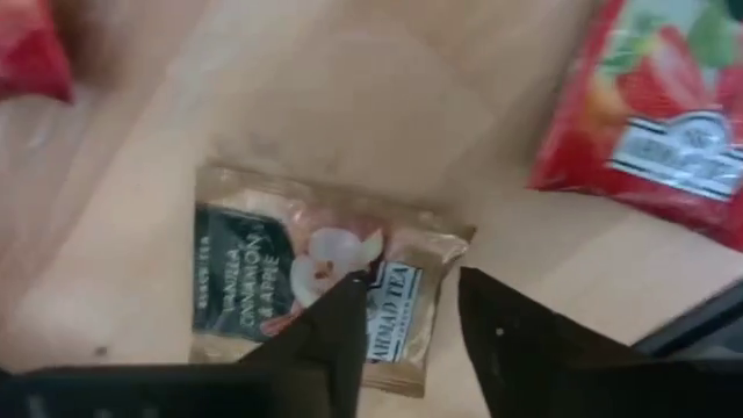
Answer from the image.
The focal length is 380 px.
- the dark label seen at 244,274 distance from viewpoint: 118 millimetres.
